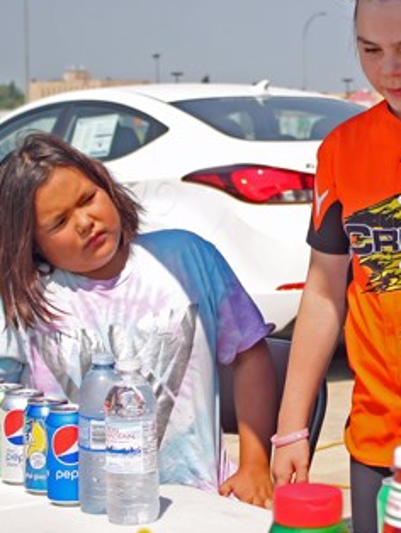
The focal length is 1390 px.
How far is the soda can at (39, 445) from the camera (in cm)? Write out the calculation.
Edges: (46, 397), (29, 493)
Real size ≈ 16.9 cm
Size in pixels = √((46 - 29)² + (493 - 397)²) = 97 px
Distance from the camera = focal length × real size / size in pixels = 1390 × 16.9 / 97 = 242.2 cm
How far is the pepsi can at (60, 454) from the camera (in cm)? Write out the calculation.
Edges: (63, 403), (62, 505)
Real size ≈ 17.4 cm
Size in pixels = √((63 - 62)² + (505 - 403)²) = 102 px
Distance from the camera = focal length × real size / size in pixels = 1390 × 17.4 / 102 = 237.1 cm
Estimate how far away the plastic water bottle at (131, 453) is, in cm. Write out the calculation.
Edges: (127, 360), (133, 525)
Real size ≈ 26.6 cm
Size in pixels = √((133 - 127)² + (525 - 360)²) = 165 px
Distance from the camera = focal length × real size / size in pixels = 1390 × 26.6 / 165 = 224.1 cm
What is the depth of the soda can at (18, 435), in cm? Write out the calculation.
Edges: (22, 388), (7, 484)
Real size ≈ 17.6 cm
Size in pixels = √((22 - 7)² + (484 - 388)²) = 97 px
Distance from the camera = focal length × real size / size in pixels = 1390 × 17.6 / 97 = 252.2 cm
